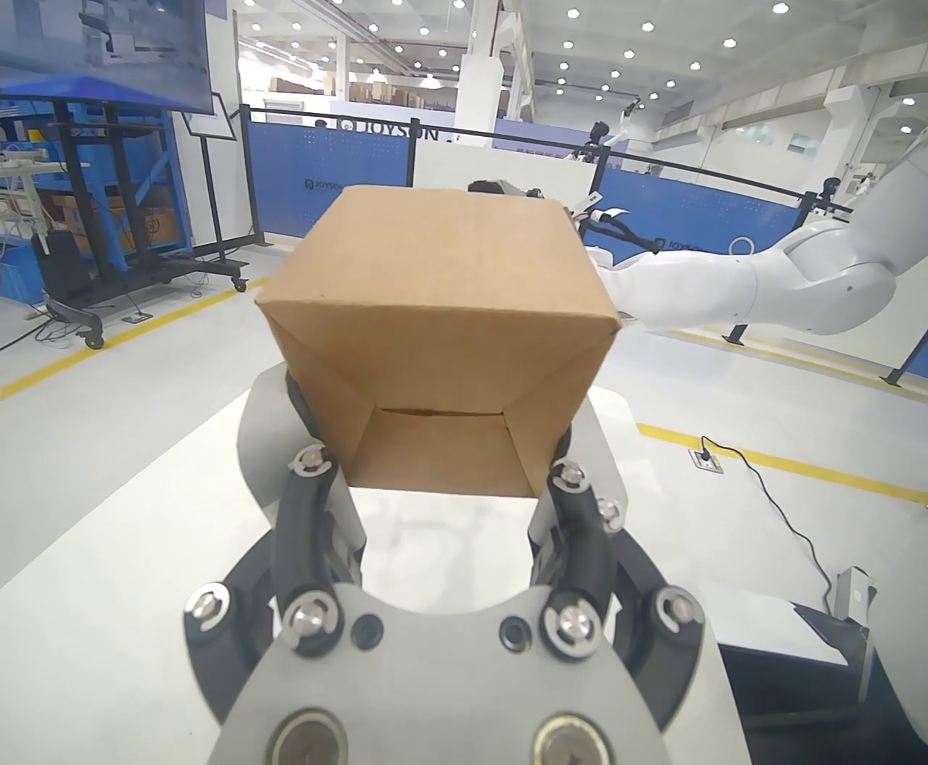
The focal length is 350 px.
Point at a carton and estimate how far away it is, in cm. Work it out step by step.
Location: (434, 312)
Edges: (270, 329), (608, 352)
Apparent size = sqrt((608 - 270)**2 + (352 - 329)**2) = 339 px
True size ~ 8.3 cm
Distance = focal length * true size / apparent size = 350 * 8.3 / 339 = 8.6 cm
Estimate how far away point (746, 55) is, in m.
3.861
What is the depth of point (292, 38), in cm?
404.1
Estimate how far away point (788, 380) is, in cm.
227.2
